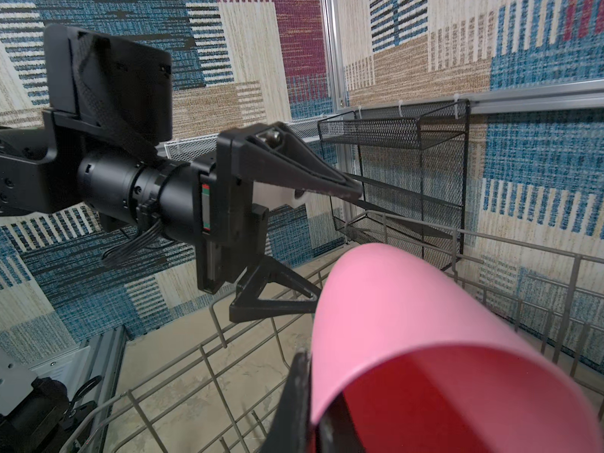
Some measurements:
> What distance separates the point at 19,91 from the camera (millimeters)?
497
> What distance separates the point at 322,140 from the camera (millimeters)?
658
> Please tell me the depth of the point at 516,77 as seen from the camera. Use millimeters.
379
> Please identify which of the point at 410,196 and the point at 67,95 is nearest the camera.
point at 67,95
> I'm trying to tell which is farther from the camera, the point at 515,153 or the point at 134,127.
point at 515,153
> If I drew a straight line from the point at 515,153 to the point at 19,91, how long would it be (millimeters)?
905
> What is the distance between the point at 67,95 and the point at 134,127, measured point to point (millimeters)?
45
